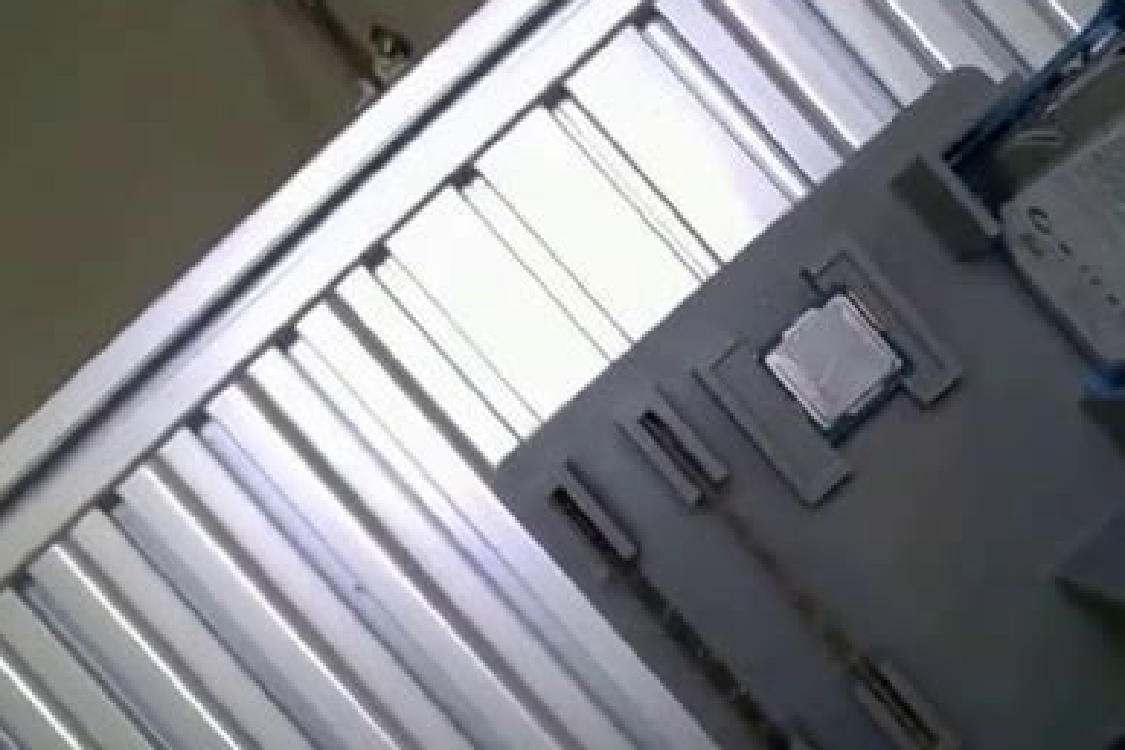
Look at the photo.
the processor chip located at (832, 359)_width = 1.3 in
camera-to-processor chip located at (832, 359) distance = 14.0 in
